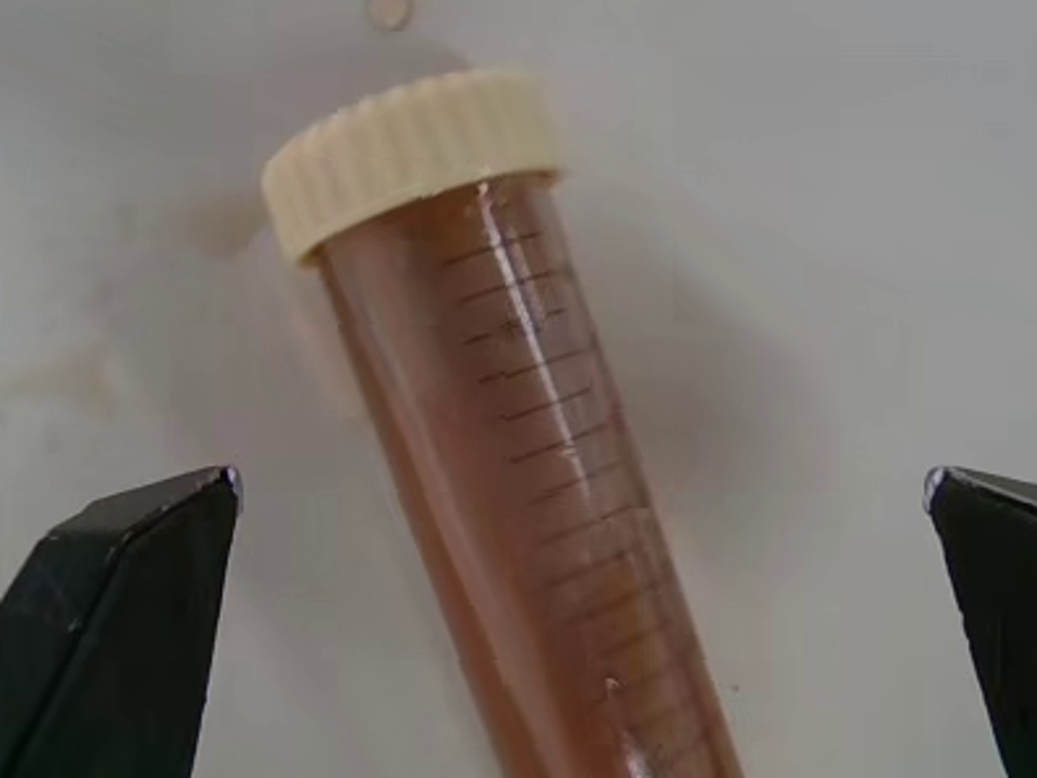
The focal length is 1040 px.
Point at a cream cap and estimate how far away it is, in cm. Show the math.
Pixel: (428, 137)
Edge pixels: (268, 202), (546, 106)
Span in the image = sqrt((546 - 268)^2 + (202 - 106)^2) = 294 px
True span: about 3.6 cm
Distance = focal length * true span / span in the image = 1040 * 3.6 / 294 = 12.7 cm
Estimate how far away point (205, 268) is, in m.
0.139
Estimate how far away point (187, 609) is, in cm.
8.7
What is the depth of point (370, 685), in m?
0.138
